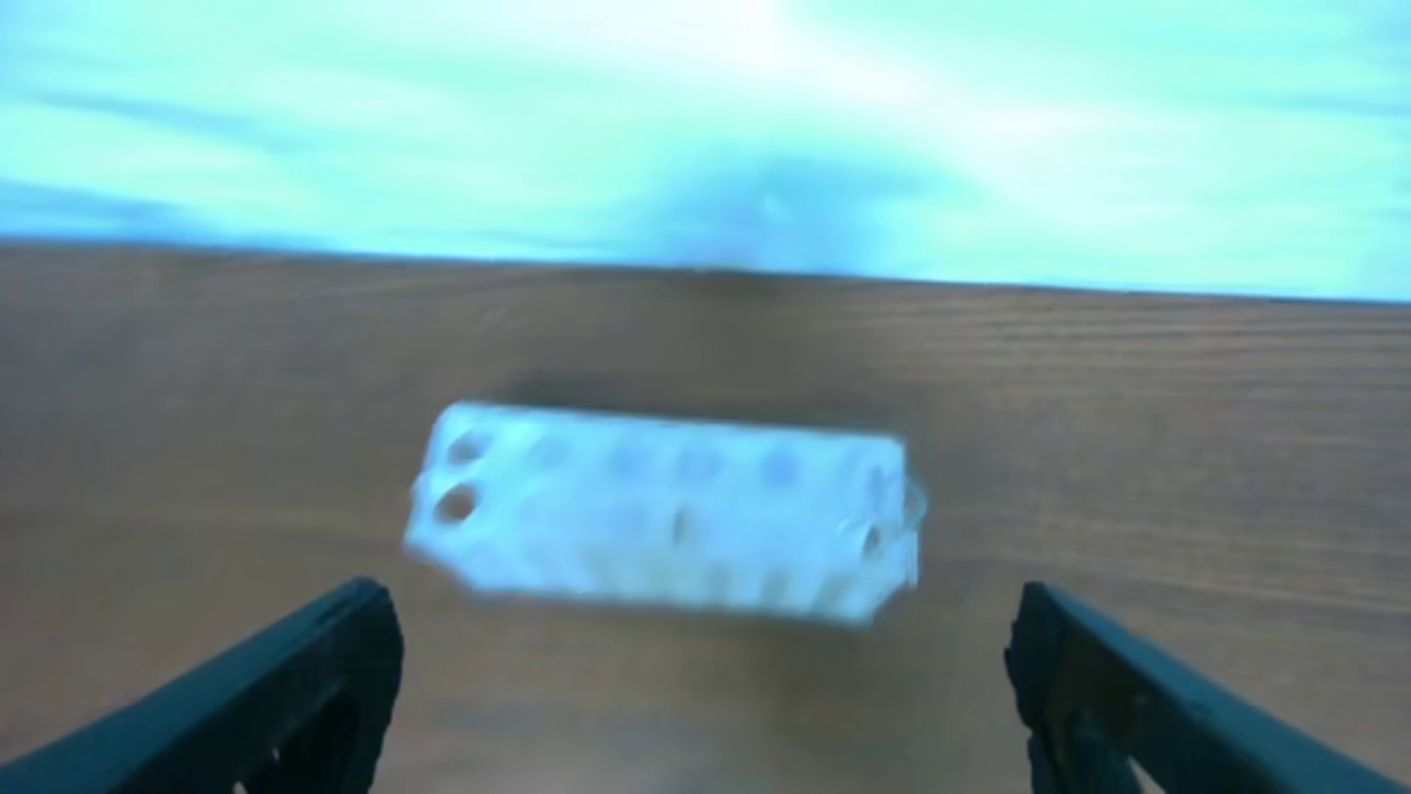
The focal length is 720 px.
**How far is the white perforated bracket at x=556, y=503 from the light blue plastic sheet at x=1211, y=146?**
31.7 cm

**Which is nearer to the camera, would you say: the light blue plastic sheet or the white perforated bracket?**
the white perforated bracket

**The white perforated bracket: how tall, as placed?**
9.4 cm

